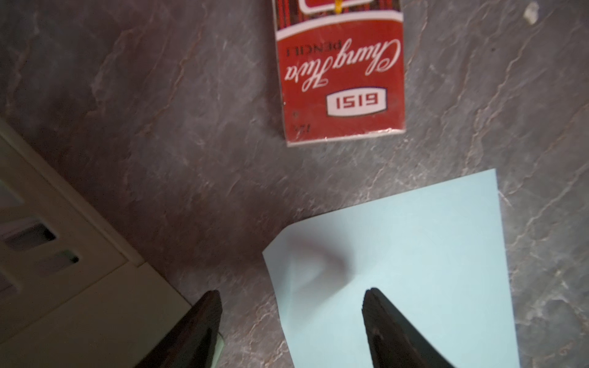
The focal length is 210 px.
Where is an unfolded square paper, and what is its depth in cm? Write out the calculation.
Location: (414, 255)
Endpoints: (276, 298), (507, 268)
Size in the image = sqrt((507 - 276)^2 + (298 - 268)^2) = 233 px
Physical size ≈ 11.9 cm
Depth = focal length * physical size / size in the image = 210 * 11.9 / 233 = 10.7 cm
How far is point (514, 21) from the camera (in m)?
0.086
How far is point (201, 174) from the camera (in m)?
0.105
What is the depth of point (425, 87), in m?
0.092
